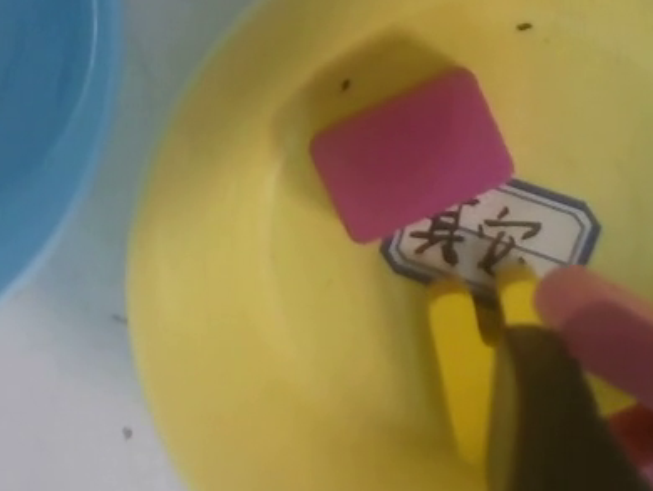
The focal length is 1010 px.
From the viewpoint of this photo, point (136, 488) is 21 centimetres away.
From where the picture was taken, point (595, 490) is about 8 centimetres away.
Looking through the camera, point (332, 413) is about 20 centimetres away.
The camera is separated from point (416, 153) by 18 centimetres.
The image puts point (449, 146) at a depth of 18 centimetres.
